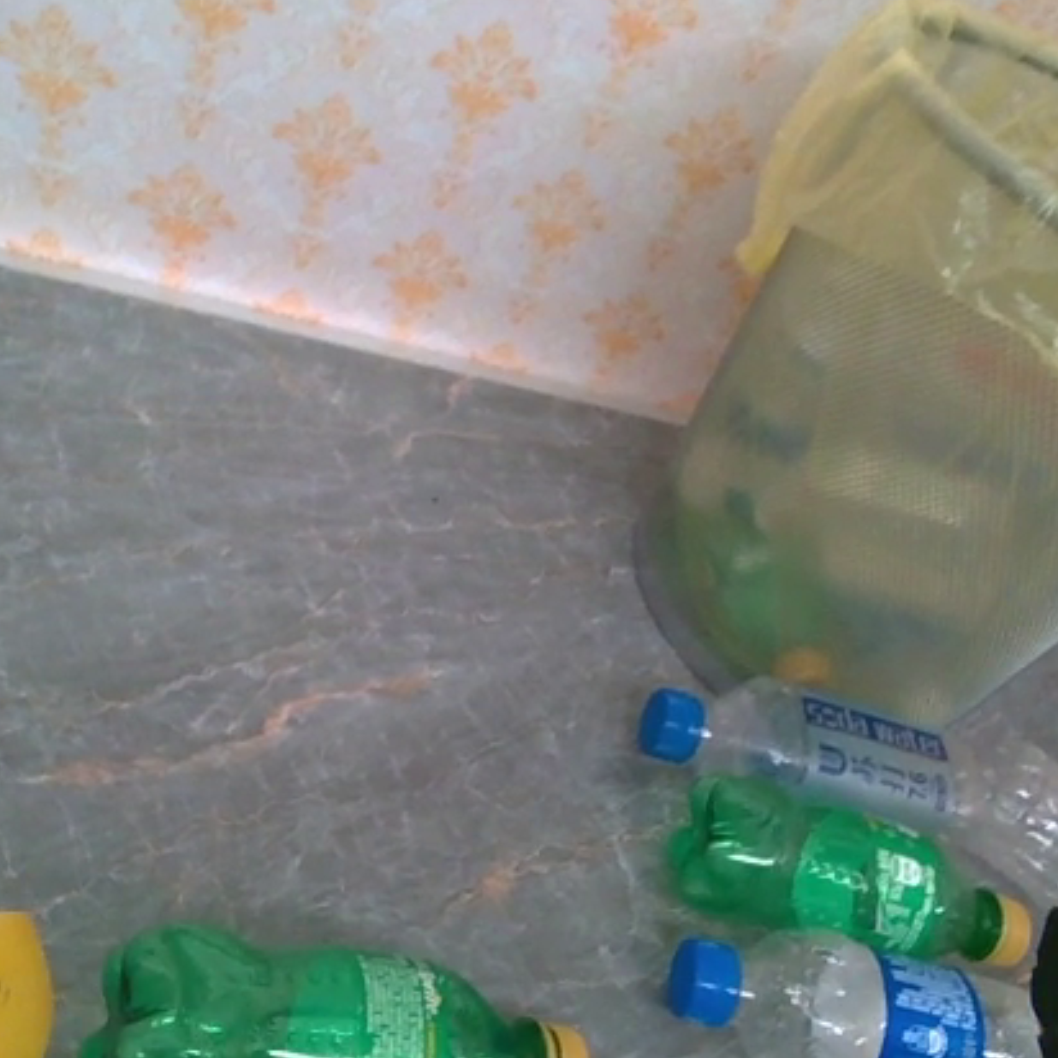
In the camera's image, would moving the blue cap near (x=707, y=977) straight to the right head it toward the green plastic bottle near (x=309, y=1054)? no
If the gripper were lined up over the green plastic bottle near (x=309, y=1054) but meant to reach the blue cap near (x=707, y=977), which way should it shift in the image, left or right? right
